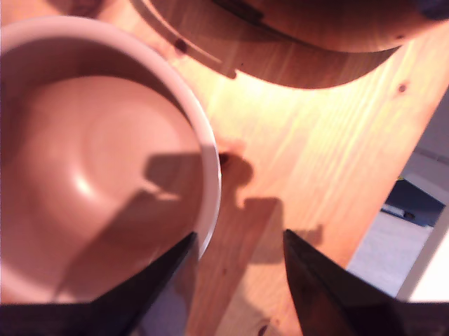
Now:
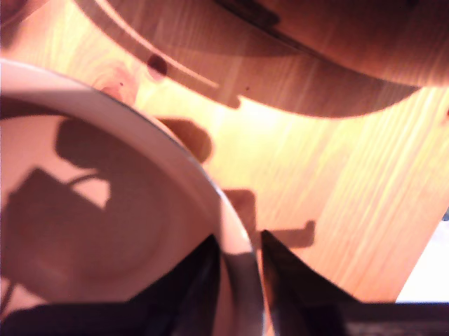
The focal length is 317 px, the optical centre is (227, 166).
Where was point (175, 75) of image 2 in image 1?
[192, 53]
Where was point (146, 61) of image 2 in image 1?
[174, 43]
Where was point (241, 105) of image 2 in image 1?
[237, 76]
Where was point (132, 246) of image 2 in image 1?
[155, 174]
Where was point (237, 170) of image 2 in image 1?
[232, 124]
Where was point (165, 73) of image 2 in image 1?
[185, 51]
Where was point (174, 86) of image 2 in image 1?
[191, 61]
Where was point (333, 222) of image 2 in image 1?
[305, 171]
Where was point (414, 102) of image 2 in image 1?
[371, 80]
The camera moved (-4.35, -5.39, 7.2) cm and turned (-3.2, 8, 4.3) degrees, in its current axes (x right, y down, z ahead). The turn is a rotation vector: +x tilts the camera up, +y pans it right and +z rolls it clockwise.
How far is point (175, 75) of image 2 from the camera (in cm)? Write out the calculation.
Match in image 1: (192, 53)
Lens distortion: small
With the camera's turn undone = (192, 53) rotated by (3.2, -8, -4.3) degrees = (135, 34)
Disparity in y = 34 - 75 = -41 px
Pixels from centre = 34 - 166 = -132 px
Depth = (focal length × move down - pixels from centre × move ahead) / disparity = (317 × (-5.39) - (-132) × 7.2) / (-41) = (-1708.63 - (-950.4)) / (-41) = -758.23 / (-41) = 18.5 cm
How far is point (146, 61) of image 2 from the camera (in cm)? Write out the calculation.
Match in image 1: (174, 43)
Lens distortion: small
With the camera's turn undone = (174, 43) rotated by (3.2, -8, -4.3) degrees = (115, 24)
Disparity in y = 24 - 61 = -37 px
Pixels from centre = 24 - 166 = -142 px
Depth = (focal length × move down - pixels from centre × move ahead) / disparity = (317 × (-5.39) - (-142) × 7.2) / (-37) = (-1708.63 - (-1022.4)) / (-37) = -686.23 / (-37) = 18.5 cm
